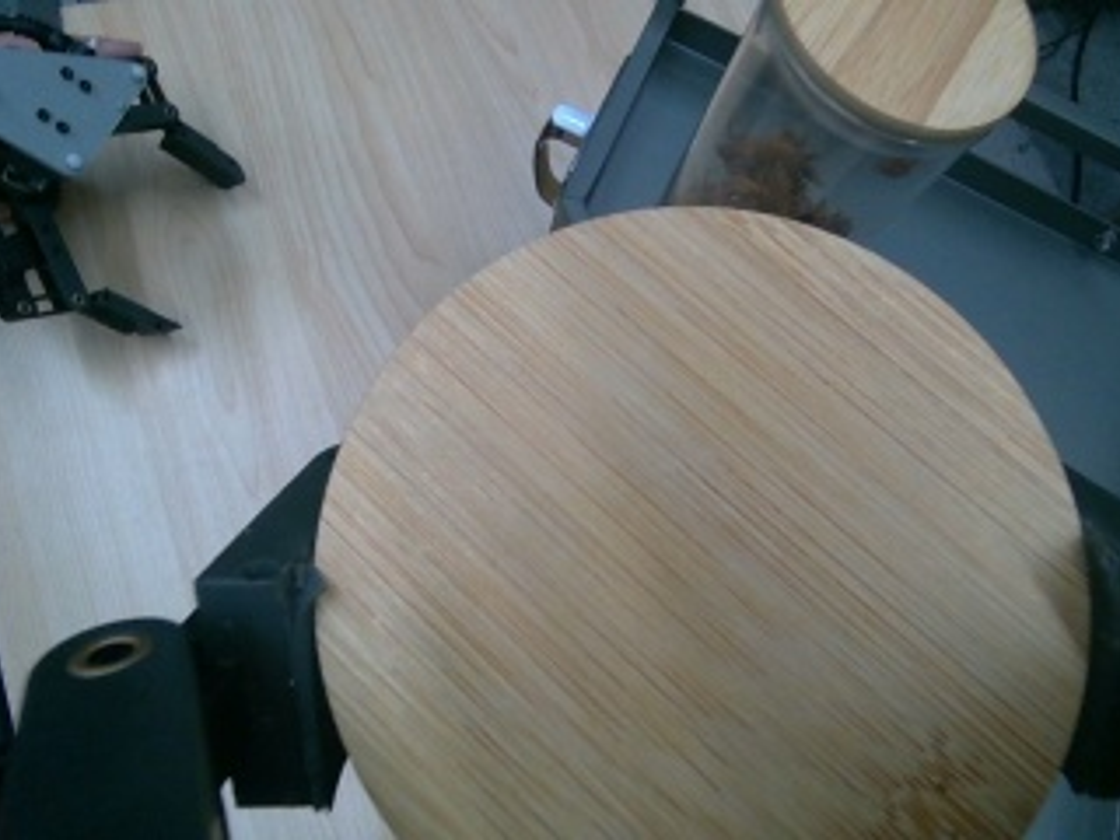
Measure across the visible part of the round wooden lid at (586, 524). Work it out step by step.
Real size: about 7.1 cm
Edge pixels: (322, 526), (1075, 521)
Size in pixels = sqrt((1075 - 322)^2 + (526 - 521)^2) = 753 px
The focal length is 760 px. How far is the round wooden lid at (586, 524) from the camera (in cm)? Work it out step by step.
Distance from the camera = focal length * real size / size in pixels = 760 * 7.1 / 753 = 7.2 cm
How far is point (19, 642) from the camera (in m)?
0.351
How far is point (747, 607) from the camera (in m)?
0.070
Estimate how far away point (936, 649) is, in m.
0.070
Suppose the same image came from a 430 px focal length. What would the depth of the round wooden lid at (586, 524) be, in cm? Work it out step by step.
Distance from the camera = focal length * real size / size in pixels = 430 * 7.1 / 753 = 4.1 cm
